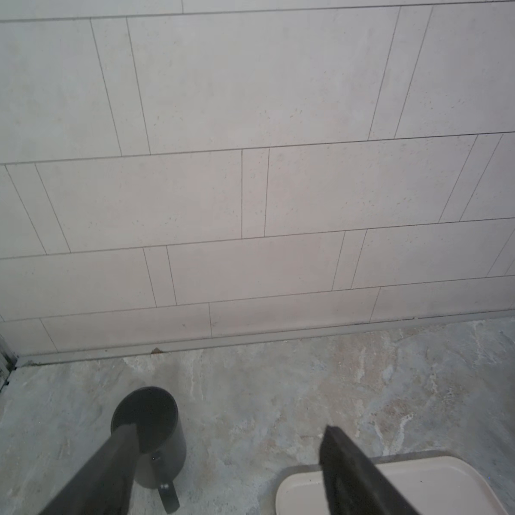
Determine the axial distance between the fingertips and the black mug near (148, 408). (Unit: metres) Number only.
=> 0.211
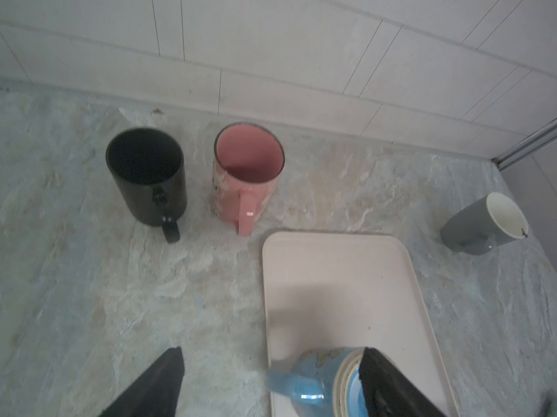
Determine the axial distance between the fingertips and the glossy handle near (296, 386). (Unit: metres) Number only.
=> 0.068
